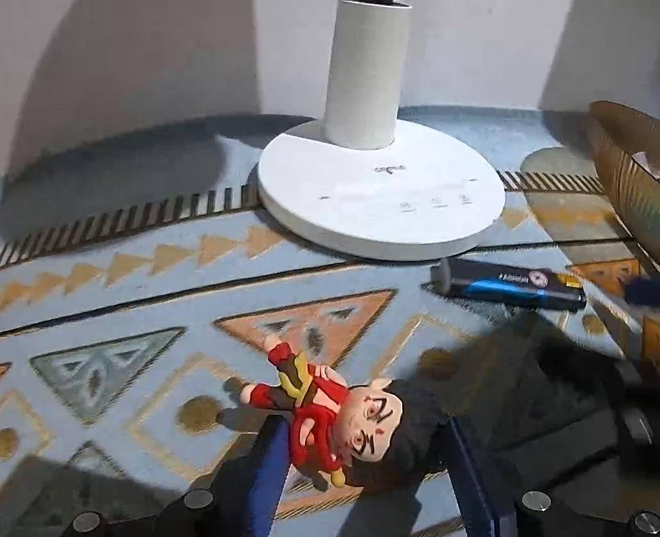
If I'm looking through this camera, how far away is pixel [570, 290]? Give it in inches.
approx. 7.1 inches
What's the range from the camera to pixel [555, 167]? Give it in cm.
approx. 30.6 centimetres
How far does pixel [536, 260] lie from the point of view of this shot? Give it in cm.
approx. 21.1 centimetres
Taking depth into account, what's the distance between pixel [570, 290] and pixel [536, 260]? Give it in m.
approx. 0.035 metres
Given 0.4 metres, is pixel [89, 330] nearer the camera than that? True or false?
true
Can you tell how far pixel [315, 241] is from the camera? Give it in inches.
approx. 7.9 inches
